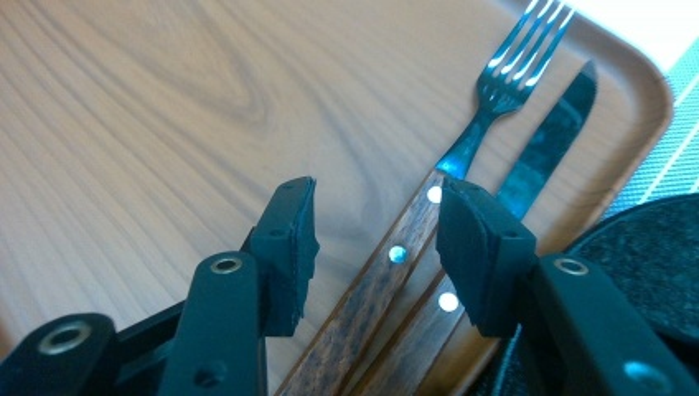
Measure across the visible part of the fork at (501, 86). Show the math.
Physical span ≈ 2.2 cm
Endpoints: (482, 73), (523, 101)
Span in pixels = √((523 - 482)² + (101 - 73)²) = 50 px
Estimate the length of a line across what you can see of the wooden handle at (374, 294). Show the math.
Physical span ≈ 1.3 cm
Endpoints: (355, 281), (388, 304)
Span in pixels = √((388 - 355)² + (304 - 281)²) = 40 px
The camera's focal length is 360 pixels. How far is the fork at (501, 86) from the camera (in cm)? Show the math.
Depth = focal length · physical span / span in pixels = 360 · 2.2 / 50 = 15.8 cm
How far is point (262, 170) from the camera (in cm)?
14.2
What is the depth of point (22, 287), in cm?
12.0
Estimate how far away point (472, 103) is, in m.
0.160
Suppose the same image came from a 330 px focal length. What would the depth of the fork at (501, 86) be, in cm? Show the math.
Depth = focal length · physical span / span in pixels = 330 · 2.2 / 50 = 14.5 cm
